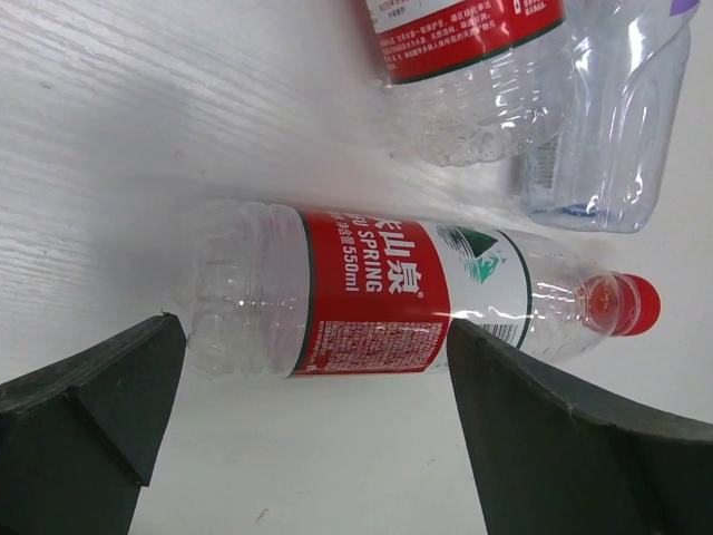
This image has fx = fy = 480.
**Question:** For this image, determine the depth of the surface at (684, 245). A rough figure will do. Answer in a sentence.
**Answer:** The scene depth at the surface at (684, 245) is 31 cm.

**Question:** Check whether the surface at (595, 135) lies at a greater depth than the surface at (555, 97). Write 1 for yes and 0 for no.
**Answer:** 1

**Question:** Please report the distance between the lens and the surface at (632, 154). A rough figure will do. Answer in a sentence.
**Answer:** From the lens, the surface at (632, 154) is about 21 cm away.

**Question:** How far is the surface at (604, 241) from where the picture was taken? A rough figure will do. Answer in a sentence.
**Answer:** From where the picture was taken, the surface at (604, 241) is about 28 cm away.

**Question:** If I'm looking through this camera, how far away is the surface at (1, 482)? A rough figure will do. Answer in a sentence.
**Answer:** From the viewpoint of this photo, the surface at (1, 482) is 7 cm away.

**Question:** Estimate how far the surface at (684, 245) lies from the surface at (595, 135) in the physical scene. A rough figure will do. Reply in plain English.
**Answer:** Straight-line distance, the surface at (595, 135) to the surface at (684, 245): 15 cm.

